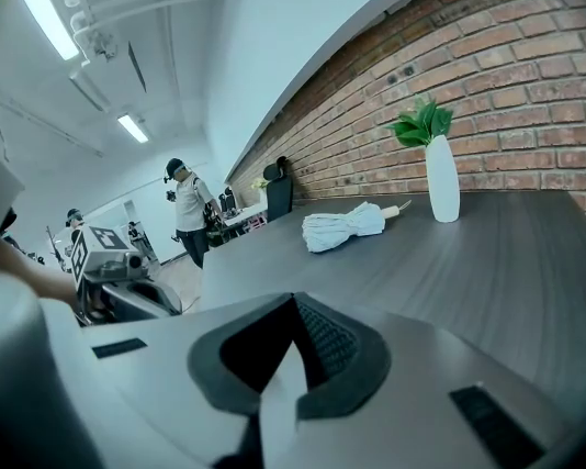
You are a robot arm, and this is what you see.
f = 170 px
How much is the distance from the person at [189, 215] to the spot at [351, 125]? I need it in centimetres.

162.4 centimetres

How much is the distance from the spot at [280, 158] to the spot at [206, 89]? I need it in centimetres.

242.1 centimetres

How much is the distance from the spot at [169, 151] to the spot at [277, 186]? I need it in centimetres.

404.5 centimetres

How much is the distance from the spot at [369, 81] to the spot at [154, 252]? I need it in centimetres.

509.6 centimetres

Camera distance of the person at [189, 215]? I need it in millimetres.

1517 millimetres

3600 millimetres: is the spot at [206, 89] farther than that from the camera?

nope

